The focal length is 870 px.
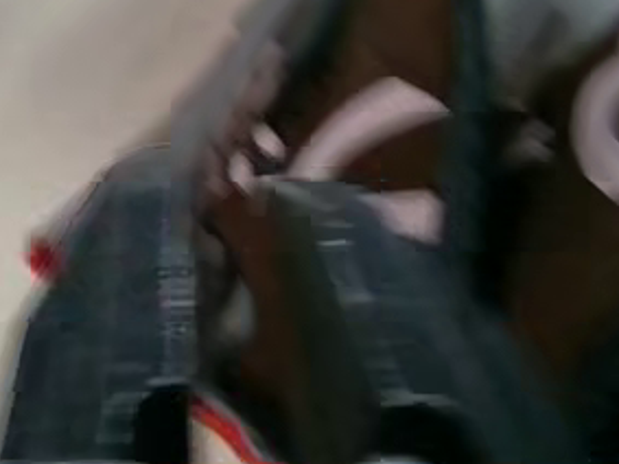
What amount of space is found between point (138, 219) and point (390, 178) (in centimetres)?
11.8

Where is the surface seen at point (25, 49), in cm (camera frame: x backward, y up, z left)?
(-32.4, 7.1, 11.1)

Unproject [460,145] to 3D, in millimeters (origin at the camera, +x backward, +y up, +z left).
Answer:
(-190, 19, -31)

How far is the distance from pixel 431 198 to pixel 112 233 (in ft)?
0.384

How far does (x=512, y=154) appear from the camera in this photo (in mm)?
207

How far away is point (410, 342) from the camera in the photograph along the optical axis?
0.242ft

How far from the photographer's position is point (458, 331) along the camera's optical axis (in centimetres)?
7.7

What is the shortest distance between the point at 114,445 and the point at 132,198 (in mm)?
29

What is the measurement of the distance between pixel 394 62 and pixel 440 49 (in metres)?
0.011

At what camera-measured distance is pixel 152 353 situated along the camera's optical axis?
66 mm

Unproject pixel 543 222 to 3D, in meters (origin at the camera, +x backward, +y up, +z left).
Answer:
(-0.194, 0.003, -0.048)

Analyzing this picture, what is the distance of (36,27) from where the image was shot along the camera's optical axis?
327mm

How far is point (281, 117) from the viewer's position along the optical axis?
0.698 ft

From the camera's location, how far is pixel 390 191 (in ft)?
0.629

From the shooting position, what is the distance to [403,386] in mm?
70

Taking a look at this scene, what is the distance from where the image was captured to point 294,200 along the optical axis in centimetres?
8.9

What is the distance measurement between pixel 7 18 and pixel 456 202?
0.734ft
